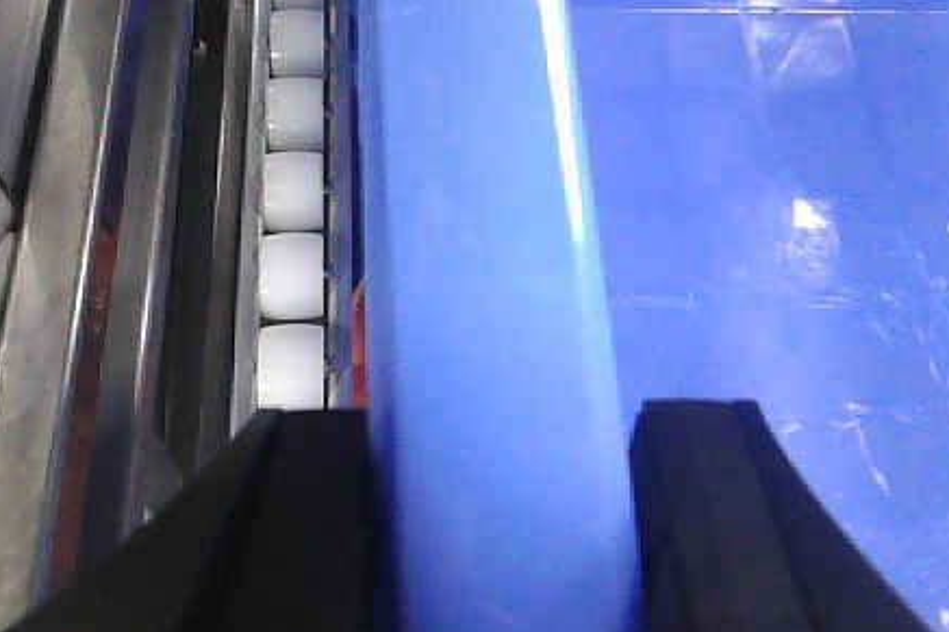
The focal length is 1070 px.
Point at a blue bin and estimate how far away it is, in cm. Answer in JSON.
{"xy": [470, 118], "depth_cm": 10.3}
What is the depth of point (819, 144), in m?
0.32
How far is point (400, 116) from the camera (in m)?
0.10
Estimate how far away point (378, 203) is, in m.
0.10
